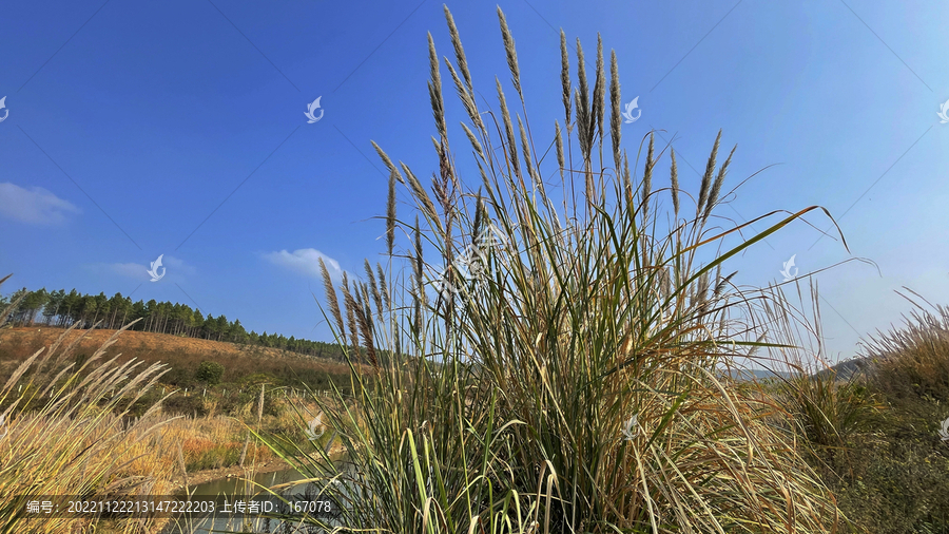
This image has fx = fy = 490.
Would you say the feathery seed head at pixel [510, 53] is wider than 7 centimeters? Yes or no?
no

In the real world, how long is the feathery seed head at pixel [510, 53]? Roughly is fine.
approx. 37 centimeters

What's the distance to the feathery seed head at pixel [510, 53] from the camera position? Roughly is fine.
approx. 188 centimeters

